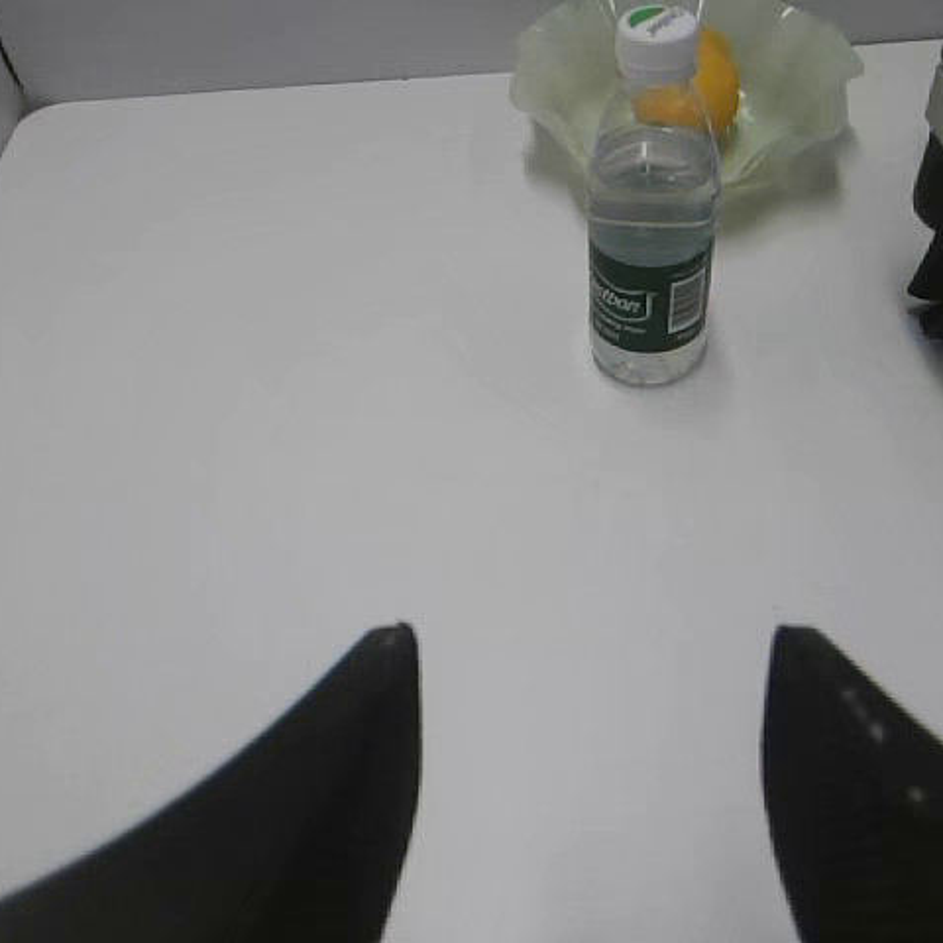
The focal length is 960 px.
Measured along the approach axis, the fingertips are short of the bottle by 12.3 in.
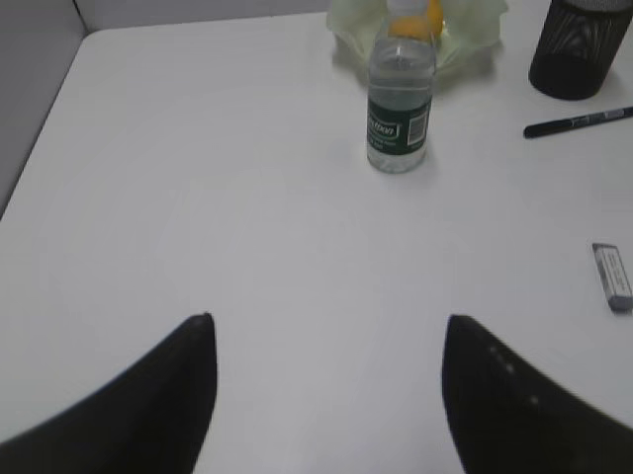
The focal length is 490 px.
Measured along the approach axis, the fingertips are short of the bottle by 12.5 in.
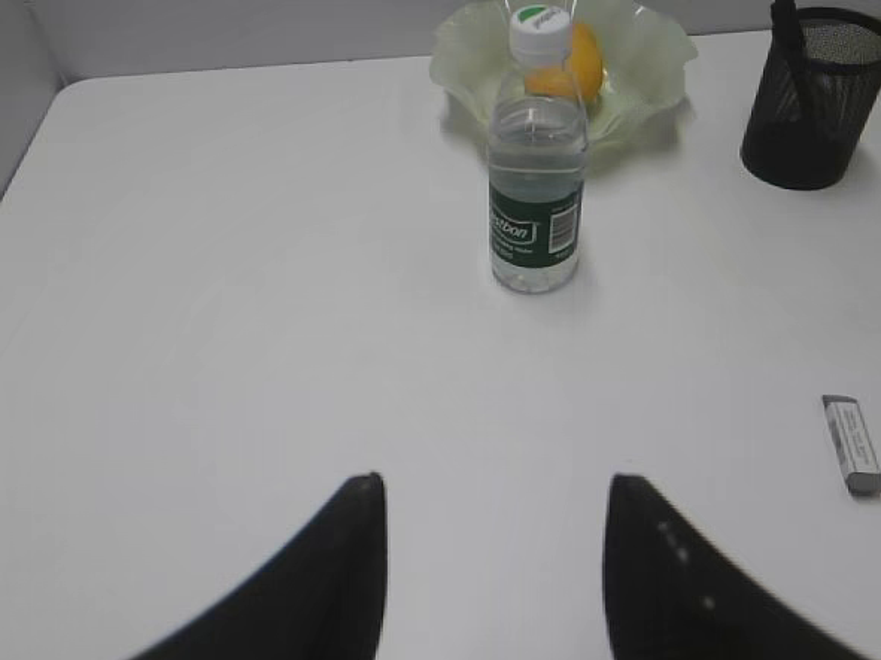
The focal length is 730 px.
Measured along the approach axis, the fingertips are short of the bottle by 12.4 in.
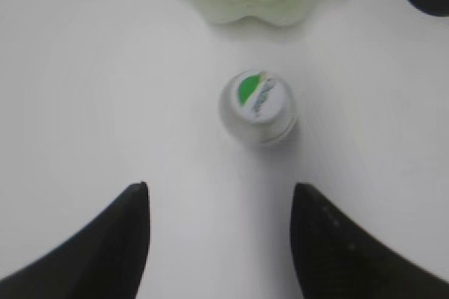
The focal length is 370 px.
Measured along the approach axis, the fingertips are short of the bottle located at <258, 109> by 4.9 in.
